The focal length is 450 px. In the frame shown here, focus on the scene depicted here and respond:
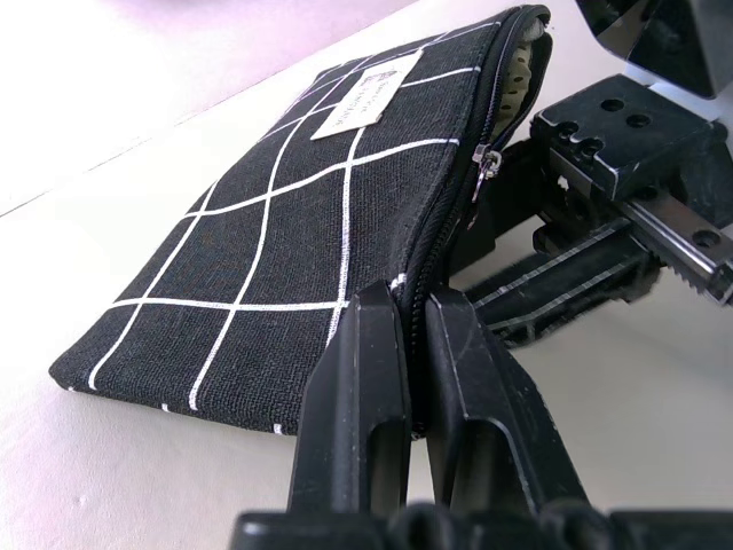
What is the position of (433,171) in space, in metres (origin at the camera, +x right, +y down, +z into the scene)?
(0.017, -0.027, 0.115)

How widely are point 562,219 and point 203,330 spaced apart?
122 mm

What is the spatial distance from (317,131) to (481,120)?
0.07 meters

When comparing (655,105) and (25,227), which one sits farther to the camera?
(25,227)

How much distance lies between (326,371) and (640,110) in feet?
0.39

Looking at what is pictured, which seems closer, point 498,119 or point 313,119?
point 498,119

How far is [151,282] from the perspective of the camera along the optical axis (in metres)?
0.16

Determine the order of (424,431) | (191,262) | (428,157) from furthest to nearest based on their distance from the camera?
(191,262)
(428,157)
(424,431)

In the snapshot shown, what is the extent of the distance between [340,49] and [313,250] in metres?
0.22

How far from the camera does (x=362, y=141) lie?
0.15 m

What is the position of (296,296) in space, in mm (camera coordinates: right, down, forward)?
(-20, 5, 127)

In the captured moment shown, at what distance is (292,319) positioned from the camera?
123 millimetres

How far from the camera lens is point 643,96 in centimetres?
12.8

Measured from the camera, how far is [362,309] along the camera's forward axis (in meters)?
0.08

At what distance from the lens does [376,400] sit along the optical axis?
0.203 ft

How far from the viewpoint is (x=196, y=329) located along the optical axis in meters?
0.14

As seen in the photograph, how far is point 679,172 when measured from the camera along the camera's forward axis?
0.12 m

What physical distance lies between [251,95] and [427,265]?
0.704 ft

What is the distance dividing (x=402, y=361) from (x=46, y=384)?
0.14 m

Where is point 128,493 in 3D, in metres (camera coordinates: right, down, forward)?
(-0.073, 0.066, 0.136)

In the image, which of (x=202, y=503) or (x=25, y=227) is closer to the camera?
(x=202, y=503)

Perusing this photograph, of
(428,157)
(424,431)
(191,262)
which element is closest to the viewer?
(424,431)

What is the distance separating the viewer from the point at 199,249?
164 millimetres
